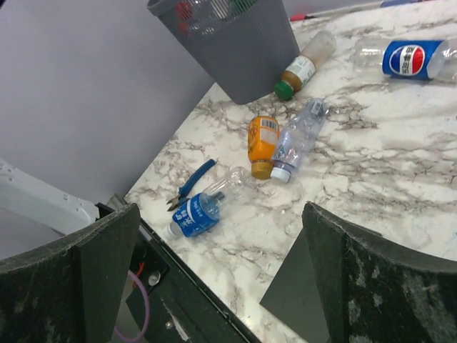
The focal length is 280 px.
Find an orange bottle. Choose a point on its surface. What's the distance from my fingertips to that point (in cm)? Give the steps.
Where the fingertips would meet: pixel (219, 210), depth ~ 14.9 cm
Orange bottle: pixel (264, 128), depth ~ 53.0 cm
Ahead = object depth - fingertip depth = 53.0 - 14.9 = 38.1 cm
Right of the fingertips ~ 7.0 cm
Down from the fingertips ~ -10.5 cm
Straight-line distance = sqrt(ahead**2 + right**2 + down**2) = sqrt(38.1**2 + 7.0**2 + (-10.5)**2) = 40.1 cm
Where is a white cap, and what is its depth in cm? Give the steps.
Position in the image: (281, 174)
Edges: (272, 171), (289, 177)
Size in pixels = sqrt((289 - 272)**2 + (177 - 171)**2) = 18 px
Real size ~ 3.2 cm
Depth = focal length * real size / size in pixels = 280 * 3.2 / 18 = 49.8 cm
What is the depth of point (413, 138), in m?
0.418
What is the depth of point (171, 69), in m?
0.830
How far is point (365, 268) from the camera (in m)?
0.079
